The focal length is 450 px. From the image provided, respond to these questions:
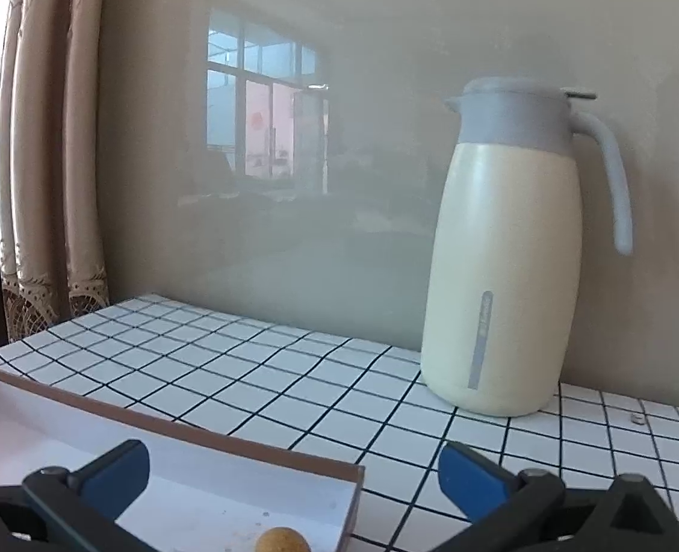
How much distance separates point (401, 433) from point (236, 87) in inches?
18.43

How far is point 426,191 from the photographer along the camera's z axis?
1.553ft

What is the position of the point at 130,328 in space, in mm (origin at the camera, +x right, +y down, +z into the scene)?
(-255, 60, 507)

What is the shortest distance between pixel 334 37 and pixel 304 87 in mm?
73

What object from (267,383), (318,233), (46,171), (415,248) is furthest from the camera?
(46,171)

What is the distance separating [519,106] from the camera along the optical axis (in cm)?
31.5

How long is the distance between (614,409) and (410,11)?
18.32 inches

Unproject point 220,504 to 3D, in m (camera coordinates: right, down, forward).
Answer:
(-0.068, 0.132, 0.230)

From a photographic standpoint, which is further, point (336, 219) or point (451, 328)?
point (336, 219)

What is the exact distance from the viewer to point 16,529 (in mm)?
61

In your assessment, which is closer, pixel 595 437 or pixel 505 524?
pixel 505 524

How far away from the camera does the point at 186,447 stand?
235 mm

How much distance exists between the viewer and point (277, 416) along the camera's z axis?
13.61 inches

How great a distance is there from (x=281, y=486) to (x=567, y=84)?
44.5 centimetres

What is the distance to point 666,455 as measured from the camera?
289mm

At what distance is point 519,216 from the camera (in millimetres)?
326

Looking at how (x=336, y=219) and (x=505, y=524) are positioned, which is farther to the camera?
(x=336, y=219)

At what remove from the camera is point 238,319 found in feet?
1.834

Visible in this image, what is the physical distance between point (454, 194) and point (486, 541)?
0.329m

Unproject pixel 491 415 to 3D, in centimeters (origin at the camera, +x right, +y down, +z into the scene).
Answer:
(13.1, 11.4, 35.4)

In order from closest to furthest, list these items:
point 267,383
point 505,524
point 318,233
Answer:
point 505,524 < point 267,383 < point 318,233

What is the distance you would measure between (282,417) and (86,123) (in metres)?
0.554

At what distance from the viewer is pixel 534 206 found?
322mm
